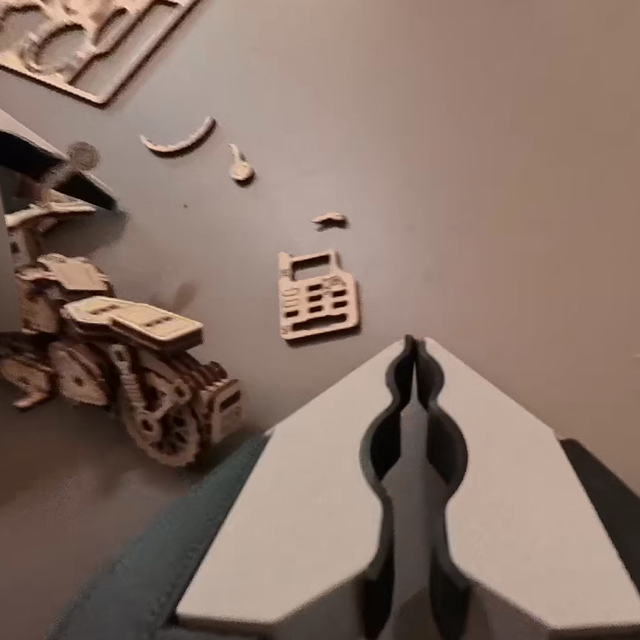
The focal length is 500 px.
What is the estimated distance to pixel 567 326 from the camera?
0.499 ft

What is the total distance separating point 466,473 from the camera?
8.1 centimetres

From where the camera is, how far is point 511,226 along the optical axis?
0.580 ft

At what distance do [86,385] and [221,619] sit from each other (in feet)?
0.39

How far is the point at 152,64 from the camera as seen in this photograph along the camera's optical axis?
11.44 inches

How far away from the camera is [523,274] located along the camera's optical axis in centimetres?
16.7

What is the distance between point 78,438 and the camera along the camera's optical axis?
7.84 inches

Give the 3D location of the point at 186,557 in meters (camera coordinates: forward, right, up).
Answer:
(0.073, -0.018, -0.035)

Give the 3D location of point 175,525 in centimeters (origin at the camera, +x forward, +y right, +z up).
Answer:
(7.9, -2.1, -3.2)

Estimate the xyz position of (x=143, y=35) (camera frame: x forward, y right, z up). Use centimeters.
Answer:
(30.5, -8.4, 14.1)

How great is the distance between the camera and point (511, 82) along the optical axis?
0.679ft

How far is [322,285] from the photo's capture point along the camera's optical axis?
189mm

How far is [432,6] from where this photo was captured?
0.796 feet

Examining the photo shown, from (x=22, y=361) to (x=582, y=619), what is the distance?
181mm
